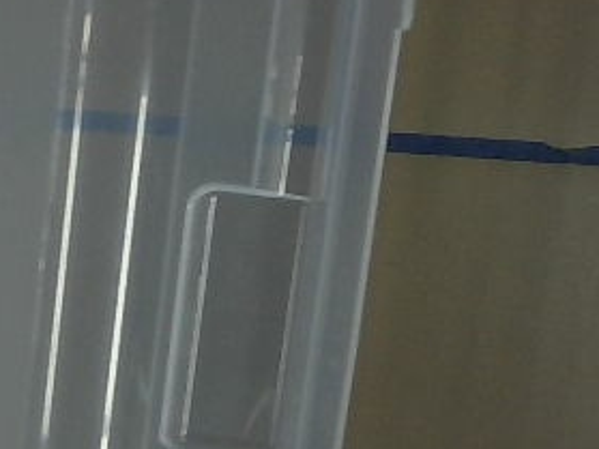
Prompt: please estimate depth for the surface at (591, 192)
Round it.
Response: 20 inches

Prompt: Tell me how far into the scene the surface at (546, 1) sits, measured from the camera. Round it.
Response: 19 inches

Prompt: The surface at (533, 250) to the surface at (578, 383), how far? Round it.
Response: 3 inches

Prompt: What distance is the surface at (578, 383) from the camera at? Round it.
Response: 21 inches

Prompt: Need depth of the surface at (95, 125) from the camera. Round it.
Response: 19 inches

Prompt: Find the depth of the surface at (127, 233). Round it.
Response: 19 inches

Prompt: Camera-to-surface at (533, 250) range? Round it.
Response: 20 inches

